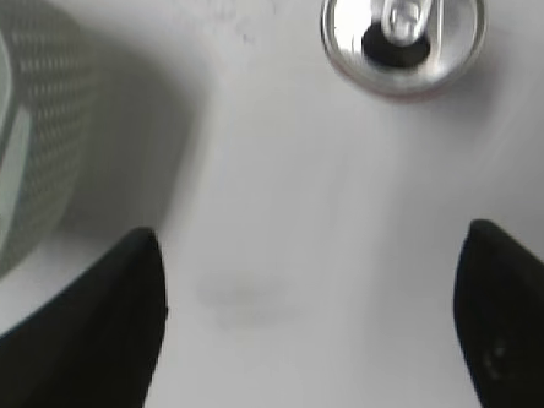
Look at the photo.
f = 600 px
**How far away from the viewer does the cola located at x=403, y=17 sit in cm? Tell me briefly.**
18.2 cm.

**How far apart are the spot at pixel x=63, y=351 and the cola located at x=403, y=17 in real space, point to point in cm? Tell me briefly.**
Approximately 14.3 cm.

**Estimate the distance that separates the spot at pixel x=75, y=341 and the spot at pixel x=501, y=341. Measure in cm. Tell me briefly.**
Close to 6.4 cm.

